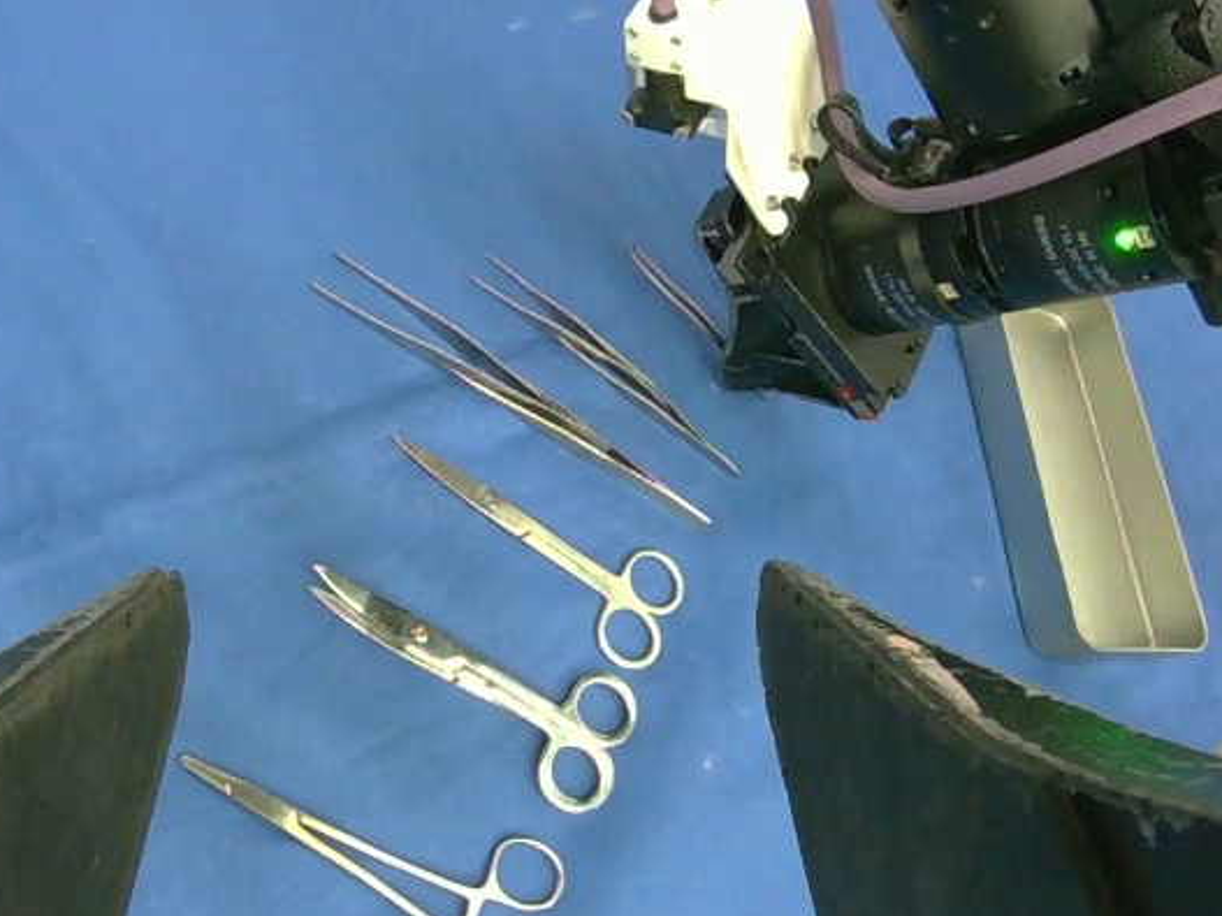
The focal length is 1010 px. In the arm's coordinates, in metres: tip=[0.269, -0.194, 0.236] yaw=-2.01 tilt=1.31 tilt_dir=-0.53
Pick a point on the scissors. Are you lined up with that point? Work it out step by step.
Scissors: pixel (297, 822)
Where the gripper would land if lowered vertically: (264, 763)
Error right in the image: about 0.012 m
Error up in the image: about -0.019 m
Image right, in the arm's axes = (cos(yaw), sin(yaw)) = (cos(-2.01), sin(-2.01)) = (-0.425, -0.905)
Image up, in the arm's axes = (-sin(yaw), cos(yaw)) = (0.905, -0.425)
Move = error right * image right + error up * image up = 0.012 * (-0.425, -0.905) + (-0.019) * (0.905, -0.425) = (-0.022, -0.003) m
Goal = tip + move = (0.269, -0.194) + (-0.022, -0.003) = (0.247, -0.197) m
Length of the move = sqrt((-0.022)^2 + (-0.003)^2) = 0.022 m
Lined up (within 0.02 m)? 0.022 >= 0.02, so no
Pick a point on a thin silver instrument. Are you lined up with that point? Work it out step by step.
Thin silver instrument: pixel (613, 583)
Where the gripper would land if lowered vertically: (264, 763)
Error right in the image: about 0.134 m
Error up in the image: about 0.075 m
Image right, in the arm's axes = (cos(yaw), sin(yaw)) = (cos(-2.01), sin(-2.01)) = (-0.425, -0.905)
Image up, in the arm's axes = (-sin(yaw), cos(yaw)) = (0.905, -0.425)
Move = error right * image right + error up * image up = 0.134 * (-0.425, -0.905) + 0.075 * (0.905, -0.425) = (0.011, -0.153) m
Goal = tip + move = (0.269, -0.194) + (0.011, -0.153) = (0.280, -0.347) m
Length of the move = sqrt(0.011^2 + (-0.153)^2) = 0.153 m
Lined up (within 0.02 m)? 0.153 >= 0.02, so no
